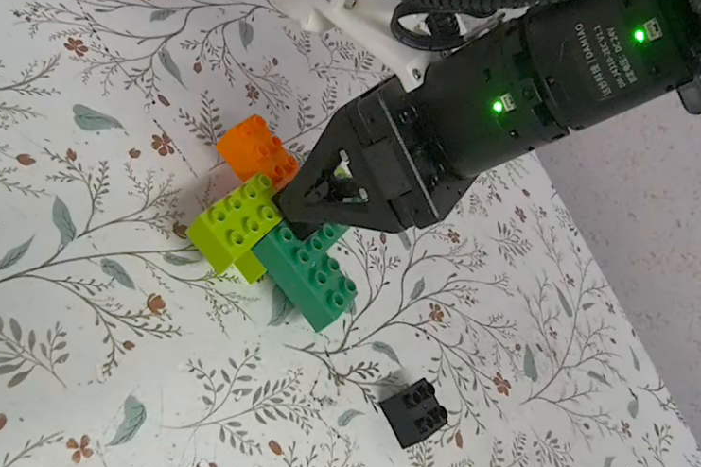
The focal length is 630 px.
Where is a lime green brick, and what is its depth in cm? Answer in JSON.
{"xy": [224, 233], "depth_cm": 37.2}
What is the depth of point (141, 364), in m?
0.338
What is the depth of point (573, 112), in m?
0.271
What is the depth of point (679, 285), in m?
0.702
